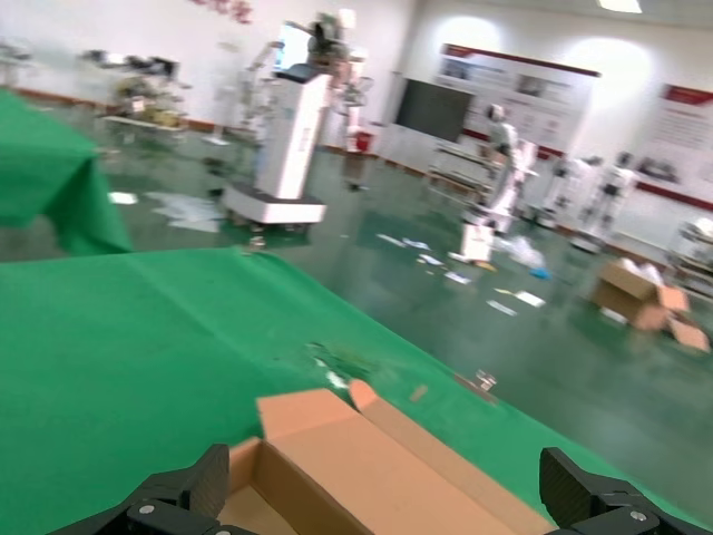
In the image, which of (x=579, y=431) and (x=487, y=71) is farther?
(x=487, y=71)

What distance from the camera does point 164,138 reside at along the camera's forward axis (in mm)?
4434

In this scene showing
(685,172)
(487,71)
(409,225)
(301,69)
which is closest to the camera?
(301,69)

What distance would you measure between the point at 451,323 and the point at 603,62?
4.10 meters

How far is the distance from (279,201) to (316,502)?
2564 mm

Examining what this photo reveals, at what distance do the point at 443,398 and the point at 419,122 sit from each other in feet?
17.13

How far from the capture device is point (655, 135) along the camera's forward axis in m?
4.51

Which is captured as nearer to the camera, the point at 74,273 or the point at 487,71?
the point at 74,273

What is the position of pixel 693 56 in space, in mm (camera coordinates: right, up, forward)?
(3369, 2156, 4348)

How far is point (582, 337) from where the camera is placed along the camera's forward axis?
9.257 ft

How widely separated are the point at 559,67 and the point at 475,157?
1.45 m

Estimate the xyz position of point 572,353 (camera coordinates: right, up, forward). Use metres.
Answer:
(1.253, -0.491, 2.552)

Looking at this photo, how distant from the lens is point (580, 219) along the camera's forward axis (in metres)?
4.79

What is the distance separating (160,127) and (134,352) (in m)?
4.51

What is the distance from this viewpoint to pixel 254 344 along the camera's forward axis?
0.60m

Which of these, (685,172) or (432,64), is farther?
(432,64)

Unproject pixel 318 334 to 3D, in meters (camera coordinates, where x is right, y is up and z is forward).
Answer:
(-0.063, -0.100, 0.681)

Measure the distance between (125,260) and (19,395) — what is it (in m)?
0.34

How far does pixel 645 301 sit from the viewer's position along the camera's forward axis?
10.298ft

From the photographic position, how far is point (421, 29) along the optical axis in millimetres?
5769

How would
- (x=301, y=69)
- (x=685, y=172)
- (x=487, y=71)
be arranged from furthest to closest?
(x=487, y=71) > (x=685, y=172) > (x=301, y=69)

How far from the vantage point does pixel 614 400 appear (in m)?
2.19

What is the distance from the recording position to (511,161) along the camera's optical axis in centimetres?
416.7
